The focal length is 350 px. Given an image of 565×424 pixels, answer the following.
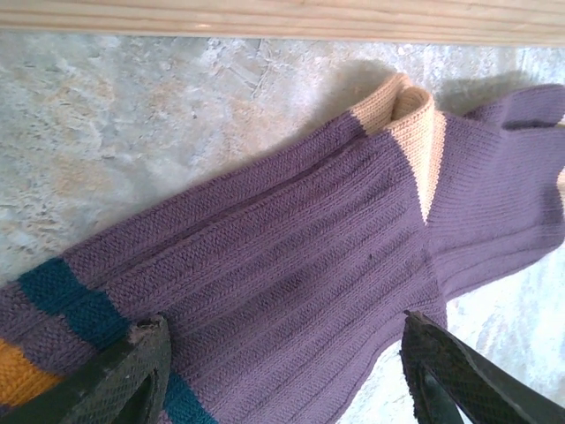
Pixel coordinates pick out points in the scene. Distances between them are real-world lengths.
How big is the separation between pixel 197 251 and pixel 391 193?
7.0 cm

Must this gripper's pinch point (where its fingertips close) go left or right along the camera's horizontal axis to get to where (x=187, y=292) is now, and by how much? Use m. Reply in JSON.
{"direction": "left", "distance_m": 0.028}

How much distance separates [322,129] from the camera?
117 mm

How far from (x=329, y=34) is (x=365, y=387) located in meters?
0.139

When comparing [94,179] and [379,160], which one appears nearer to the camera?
[94,179]

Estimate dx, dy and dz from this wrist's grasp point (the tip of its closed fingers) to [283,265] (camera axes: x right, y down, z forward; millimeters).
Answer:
(-1, -17, 14)

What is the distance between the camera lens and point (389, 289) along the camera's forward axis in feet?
0.440

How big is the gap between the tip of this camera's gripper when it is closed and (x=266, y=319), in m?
0.014

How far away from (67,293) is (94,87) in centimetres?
5.2

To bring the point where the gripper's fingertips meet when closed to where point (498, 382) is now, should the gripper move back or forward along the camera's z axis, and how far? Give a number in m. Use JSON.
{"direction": "back", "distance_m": 0.037}

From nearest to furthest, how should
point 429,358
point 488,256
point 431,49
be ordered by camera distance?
1. point 429,358
2. point 431,49
3. point 488,256

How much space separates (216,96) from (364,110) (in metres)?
0.051

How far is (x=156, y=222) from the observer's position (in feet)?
0.309

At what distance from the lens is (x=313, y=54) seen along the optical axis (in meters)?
0.117

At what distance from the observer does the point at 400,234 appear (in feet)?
0.436

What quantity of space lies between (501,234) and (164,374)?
0.563 ft

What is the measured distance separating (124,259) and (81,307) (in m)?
0.015

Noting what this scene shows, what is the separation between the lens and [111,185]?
9.0cm

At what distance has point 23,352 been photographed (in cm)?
8.1

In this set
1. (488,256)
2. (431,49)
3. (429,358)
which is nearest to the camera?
(429,358)

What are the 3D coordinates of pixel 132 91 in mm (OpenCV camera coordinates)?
(-39, -32, 90)

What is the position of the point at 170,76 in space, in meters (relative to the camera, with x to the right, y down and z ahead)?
(-0.030, -0.038, 0.095)

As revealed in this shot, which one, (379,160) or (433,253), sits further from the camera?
(433,253)

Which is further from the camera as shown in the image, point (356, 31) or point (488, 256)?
point (488, 256)

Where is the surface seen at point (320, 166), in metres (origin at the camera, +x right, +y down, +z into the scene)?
(0.013, -0.016, 0.114)

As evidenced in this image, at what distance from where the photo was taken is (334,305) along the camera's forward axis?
12.0 cm

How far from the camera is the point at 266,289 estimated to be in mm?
108
